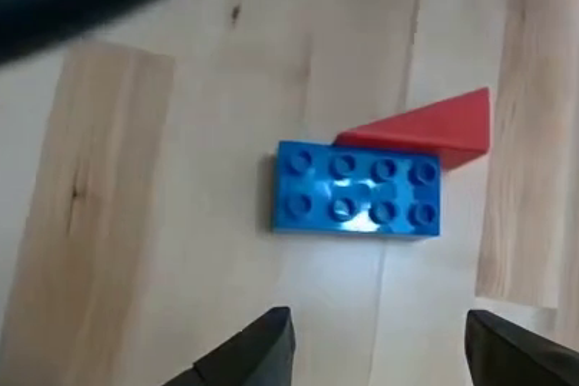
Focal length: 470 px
Operator: If the blue block at pixel (x=351, y=190) tows the red block at pixel (x=443, y=129) behind it, which way is the pair heading in the image, right or left?
Robot: left
Operator: For a loop over y counting down from height-1 in top-left-origin pixel coordinates, which is reached first, the blue block at pixel (x=351, y=190) or the red block at pixel (x=443, y=129)?
Robot: the blue block
Operator: Rotate this picture by 180°. Which side is the red block at pixel (x=443, y=129) on relative to the blue block at pixel (x=351, y=190), right or left?
Robot: left
